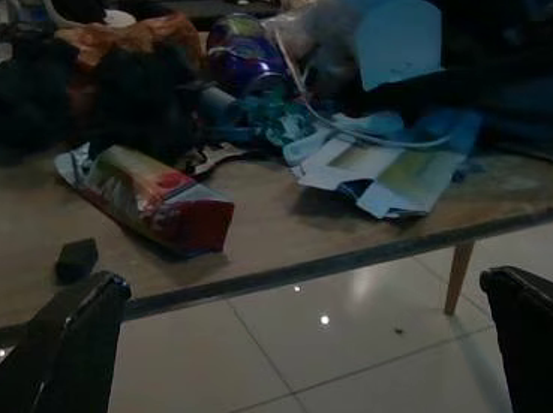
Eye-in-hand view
How far apart are the spot at pixel 337,78 and the spot at pixel 189,101 in real space, point to point? Around 5.8 inches
From this vantage point, how far off is the spot at pixel 92,210? Around 16.1 inches
The spot at pixel 189,101 closer than 13 inches to the lens? Return a boolean. False
